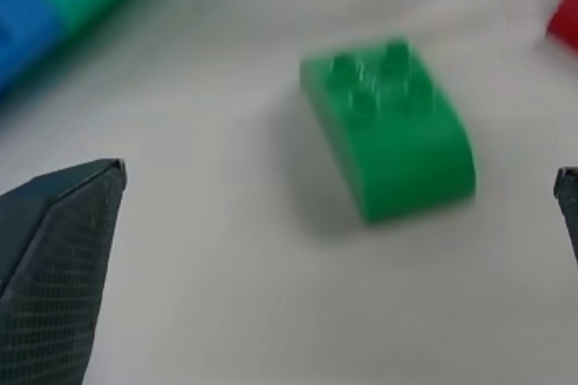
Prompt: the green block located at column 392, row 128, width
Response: 32 millimetres

